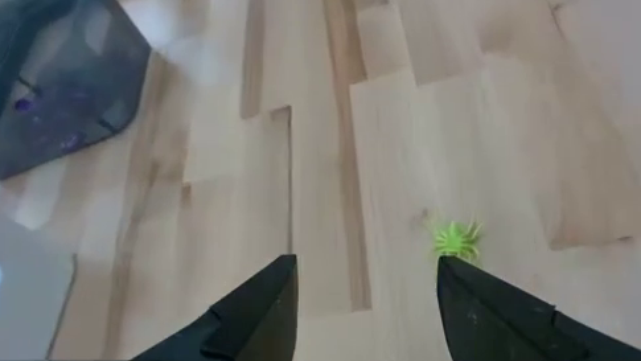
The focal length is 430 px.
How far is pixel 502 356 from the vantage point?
0.236ft

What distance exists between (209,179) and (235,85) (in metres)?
0.09

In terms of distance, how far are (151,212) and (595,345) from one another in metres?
0.29

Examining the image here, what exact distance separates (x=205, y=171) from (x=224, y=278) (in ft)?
0.29

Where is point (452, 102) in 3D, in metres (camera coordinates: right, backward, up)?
(0.079, -0.255, 0.046)

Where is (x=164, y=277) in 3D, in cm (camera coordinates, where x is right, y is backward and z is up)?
(-10.0, -27.3, -6.2)

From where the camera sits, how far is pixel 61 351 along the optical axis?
0.27 metres

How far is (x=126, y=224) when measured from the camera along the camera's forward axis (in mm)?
312

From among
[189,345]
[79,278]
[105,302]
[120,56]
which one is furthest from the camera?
[120,56]

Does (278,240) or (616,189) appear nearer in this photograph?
(616,189)

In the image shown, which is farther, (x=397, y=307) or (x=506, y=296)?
(x=397, y=307)

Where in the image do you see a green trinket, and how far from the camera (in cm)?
(456,238), 21.0 cm

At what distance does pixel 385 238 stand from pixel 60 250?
23.2 centimetres

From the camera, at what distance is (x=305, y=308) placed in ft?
0.73

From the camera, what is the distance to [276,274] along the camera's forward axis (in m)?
0.09

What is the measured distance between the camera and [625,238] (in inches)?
7.15

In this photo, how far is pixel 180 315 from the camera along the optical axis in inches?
9.94

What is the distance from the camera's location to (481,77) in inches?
10.06
